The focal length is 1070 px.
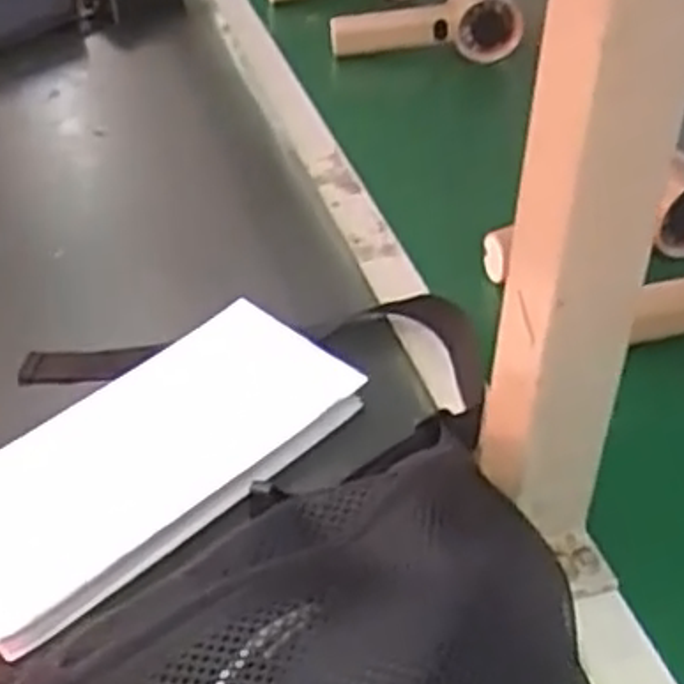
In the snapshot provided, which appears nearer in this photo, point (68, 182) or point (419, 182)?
point (68, 182)

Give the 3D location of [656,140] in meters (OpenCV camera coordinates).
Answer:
(0.109, -0.070, 0.375)

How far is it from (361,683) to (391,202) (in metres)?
0.558

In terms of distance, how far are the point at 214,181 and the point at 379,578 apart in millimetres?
436

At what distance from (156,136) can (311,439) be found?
36.6cm

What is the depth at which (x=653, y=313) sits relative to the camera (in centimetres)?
60.2

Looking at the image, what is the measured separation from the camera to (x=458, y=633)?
408 millimetres

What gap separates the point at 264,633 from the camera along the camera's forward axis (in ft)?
1.206

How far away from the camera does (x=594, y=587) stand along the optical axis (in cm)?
47.8

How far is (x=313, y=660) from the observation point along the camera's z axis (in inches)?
14.62

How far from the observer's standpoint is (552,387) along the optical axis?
439 mm

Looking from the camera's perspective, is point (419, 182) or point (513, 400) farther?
point (419, 182)

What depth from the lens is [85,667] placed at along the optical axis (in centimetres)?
36.3

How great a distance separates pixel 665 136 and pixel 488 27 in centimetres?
55.6

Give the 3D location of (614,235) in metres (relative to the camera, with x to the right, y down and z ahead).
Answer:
(0.098, -0.039, 0.393)

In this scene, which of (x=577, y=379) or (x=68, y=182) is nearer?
(x=577, y=379)

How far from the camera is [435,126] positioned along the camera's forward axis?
0.893 meters

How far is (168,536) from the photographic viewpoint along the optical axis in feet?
1.600

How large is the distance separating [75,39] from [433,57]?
0.319 m

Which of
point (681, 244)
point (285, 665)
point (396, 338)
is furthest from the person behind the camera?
point (681, 244)

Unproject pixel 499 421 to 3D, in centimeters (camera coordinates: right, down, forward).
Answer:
(6.9, 3.5, 48.1)

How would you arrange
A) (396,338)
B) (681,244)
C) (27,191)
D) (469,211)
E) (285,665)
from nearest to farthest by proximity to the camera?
(285,665) < (396,338) < (681,244) < (27,191) < (469,211)

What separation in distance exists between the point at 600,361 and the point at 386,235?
28.1 centimetres
